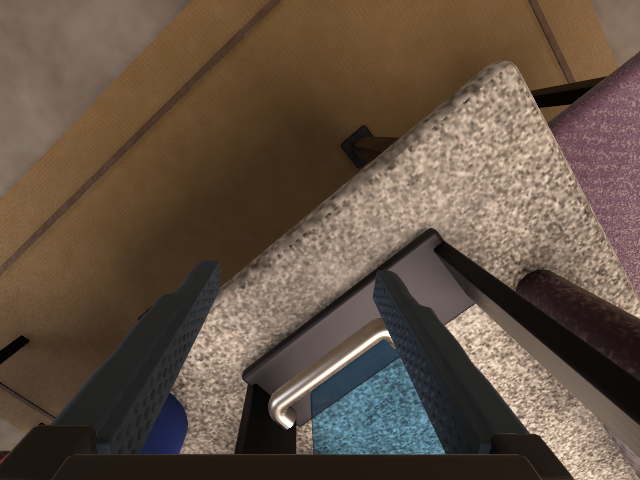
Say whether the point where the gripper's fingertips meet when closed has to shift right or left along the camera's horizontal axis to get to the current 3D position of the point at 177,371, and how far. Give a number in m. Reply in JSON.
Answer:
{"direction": "left", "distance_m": 0.036}

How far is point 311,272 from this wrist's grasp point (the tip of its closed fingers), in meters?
0.160

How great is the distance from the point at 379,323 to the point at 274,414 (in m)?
0.098

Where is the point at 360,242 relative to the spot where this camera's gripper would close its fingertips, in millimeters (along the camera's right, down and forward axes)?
(52, -19, 153)

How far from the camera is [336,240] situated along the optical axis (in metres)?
0.317

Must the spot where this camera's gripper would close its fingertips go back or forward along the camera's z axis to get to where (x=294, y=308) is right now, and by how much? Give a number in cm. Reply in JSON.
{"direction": "forward", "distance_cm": 17.1}

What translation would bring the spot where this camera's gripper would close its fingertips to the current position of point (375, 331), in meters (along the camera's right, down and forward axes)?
(0.047, 0.038, 0.038)

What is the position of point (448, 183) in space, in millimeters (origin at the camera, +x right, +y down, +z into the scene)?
(124, -55, 306)

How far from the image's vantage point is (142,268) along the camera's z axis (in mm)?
1074

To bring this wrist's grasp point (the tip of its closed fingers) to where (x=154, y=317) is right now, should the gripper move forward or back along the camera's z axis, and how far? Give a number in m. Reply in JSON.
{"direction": "back", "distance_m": 0.060}

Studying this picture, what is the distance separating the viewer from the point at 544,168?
30.8cm

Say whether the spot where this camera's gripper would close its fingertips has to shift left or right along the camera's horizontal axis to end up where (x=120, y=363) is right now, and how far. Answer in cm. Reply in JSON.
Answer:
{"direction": "left", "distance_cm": 4.3}

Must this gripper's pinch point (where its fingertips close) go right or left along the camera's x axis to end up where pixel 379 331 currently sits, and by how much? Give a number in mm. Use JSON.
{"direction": "right", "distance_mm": 49}

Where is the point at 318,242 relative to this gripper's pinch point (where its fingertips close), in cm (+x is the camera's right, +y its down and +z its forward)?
(1.0, -1.9, 15.0)

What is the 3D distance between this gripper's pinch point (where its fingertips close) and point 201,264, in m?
0.049

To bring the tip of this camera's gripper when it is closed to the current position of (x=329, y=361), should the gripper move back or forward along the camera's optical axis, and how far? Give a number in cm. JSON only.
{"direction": "forward", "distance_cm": 4.4}

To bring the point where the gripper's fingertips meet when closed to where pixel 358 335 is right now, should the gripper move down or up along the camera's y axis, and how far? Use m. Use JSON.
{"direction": "down", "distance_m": 0.042}

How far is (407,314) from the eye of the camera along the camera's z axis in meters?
0.126
